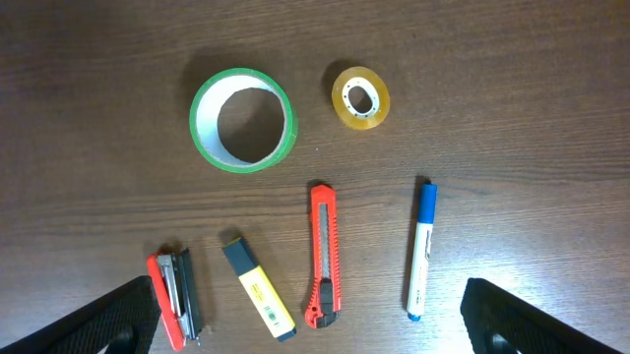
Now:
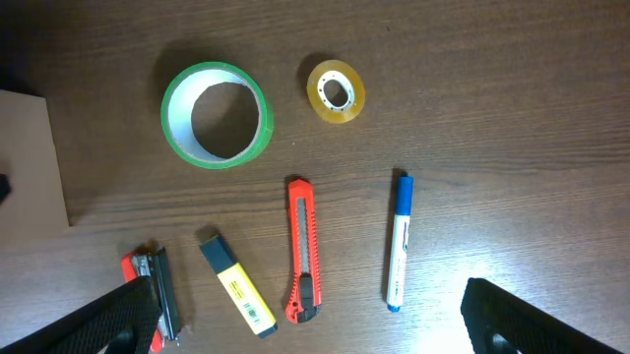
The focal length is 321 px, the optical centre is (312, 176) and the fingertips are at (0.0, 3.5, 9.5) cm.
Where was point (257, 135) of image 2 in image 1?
[282, 140]
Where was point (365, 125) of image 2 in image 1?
[389, 132]
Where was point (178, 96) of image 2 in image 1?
[206, 101]
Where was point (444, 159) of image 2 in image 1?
[469, 167]
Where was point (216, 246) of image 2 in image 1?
[238, 248]
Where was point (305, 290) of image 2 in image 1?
[325, 295]
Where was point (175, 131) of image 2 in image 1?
[202, 135]
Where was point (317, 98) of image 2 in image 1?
[341, 105]
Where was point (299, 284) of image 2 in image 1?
[319, 289]
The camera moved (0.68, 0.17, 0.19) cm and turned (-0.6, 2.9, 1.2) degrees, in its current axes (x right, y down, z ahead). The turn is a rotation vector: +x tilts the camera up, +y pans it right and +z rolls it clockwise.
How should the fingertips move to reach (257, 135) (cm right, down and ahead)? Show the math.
Same point in image 1: (282, 140)
Lens distortion: small
Without the rotation = (282, 140) rotated by (0.6, -2.9, -1.2) degrees = (265, 137)
Disparity in x = 265 - 257 = 8 px, too small to triangulate
Depth by eye: about 27.0 cm
Right of the camera = (x - centre x) * depth / focal length = (257 - 312) * 27.0 / 321 = -4.6 cm
Down from the camera = (y - centre y) * depth / focal length = (135 - 176) * 27.0 / 321 = -3.4 cm
From the fingertips = (right, down, depth) - fingertips = (-4.6, -3.4, 27.0) - (0.0, 3.5, 9.5) = (-4.6, -6.9, 17.5) cm
Between the fingers? no
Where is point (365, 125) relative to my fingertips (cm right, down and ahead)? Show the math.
Same point in image 1: (389, 132)
Lens distortion: small
Without the rotation = (389, 132) rotated by (0.6, -2.9, -1.2) degrees = (371, 128)
Disparity in x = 371 - 365 = 6 px, too small to triangulate
Depth by eye: about 31.8 cm
Right of the camera = (x - centre x) * depth / focal length = (365 - 312) * 31.8 / 321 = 5.3 cm
Down from the camera = (y - centre y) * depth / focal length = (125 - 176) * 31.8 / 321 = -5.1 cm
From the fingertips = (right, down, depth) - fingertips = (5.3, -5.1, 31.8) - (0.0, 3.5, 9.5) = (5.3, -8.6, 22.3) cm
Between the fingers? no
